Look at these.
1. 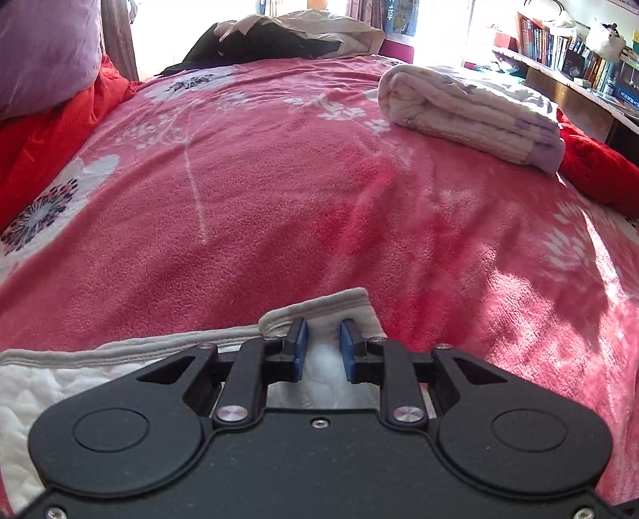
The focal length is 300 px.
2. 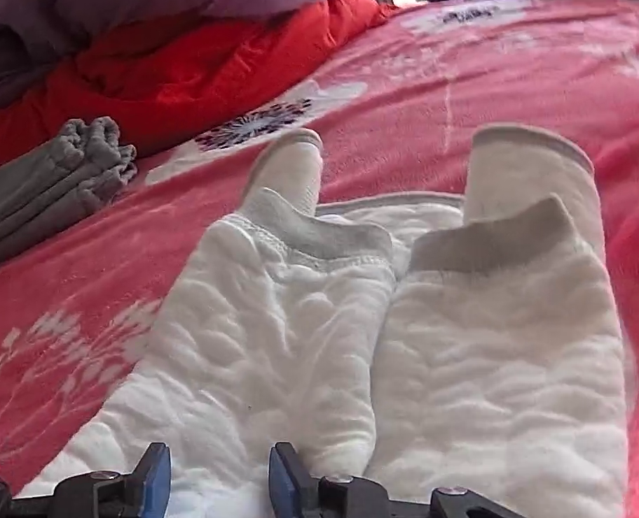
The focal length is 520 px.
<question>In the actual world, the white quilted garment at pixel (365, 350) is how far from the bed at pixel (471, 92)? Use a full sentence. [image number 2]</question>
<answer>The segment joining the white quilted garment at pixel (365, 350) and the bed at pixel (471, 92) has a length of 12.8 in.</answer>
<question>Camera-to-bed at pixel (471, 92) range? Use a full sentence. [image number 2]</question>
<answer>Relative to the camera, the bed at pixel (471, 92) sits at a depth of 16.2 in.</answer>
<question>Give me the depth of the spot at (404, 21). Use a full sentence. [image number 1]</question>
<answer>The camera depth at the spot at (404, 21) is 54.4 in.</answer>
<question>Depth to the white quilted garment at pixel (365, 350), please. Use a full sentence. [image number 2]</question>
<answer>From the lens, the white quilted garment at pixel (365, 350) is about 6.3 in away.</answer>
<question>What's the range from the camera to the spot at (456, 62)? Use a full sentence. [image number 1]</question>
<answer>The distance between the camera and the spot at (456, 62) comes out to 48.0 in.</answer>
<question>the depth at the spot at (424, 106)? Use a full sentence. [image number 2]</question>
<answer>Measured from the camera, the spot at (424, 106) is 16.0 in away.</answer>
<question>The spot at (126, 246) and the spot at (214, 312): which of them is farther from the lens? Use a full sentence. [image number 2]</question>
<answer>Between the spot at (126, 246) and the spot at (214, 312), the one lying at greater depth is the spot at (126, 246).</answer>
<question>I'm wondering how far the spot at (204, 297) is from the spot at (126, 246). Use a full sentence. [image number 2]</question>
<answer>The 3D distance between the spot at (126, 246) and the spot at (204, 297) comes to 8.0 in.</answer>
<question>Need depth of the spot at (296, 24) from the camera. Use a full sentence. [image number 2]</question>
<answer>The spot at (296, 24) has a depth from the camera of 24.2 in.</answer>
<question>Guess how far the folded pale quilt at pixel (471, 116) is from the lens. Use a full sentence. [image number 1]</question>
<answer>Relative to the camera, the folded pale quilt at pixel (471, 116) sits at a depth of 11.0 in.</answer>
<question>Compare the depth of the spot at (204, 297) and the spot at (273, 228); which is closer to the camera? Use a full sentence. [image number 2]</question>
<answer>Between the spot at (204, 297) and the spot at (273, 228), the one closer to the camera is the spot at (204, 297).</answer>
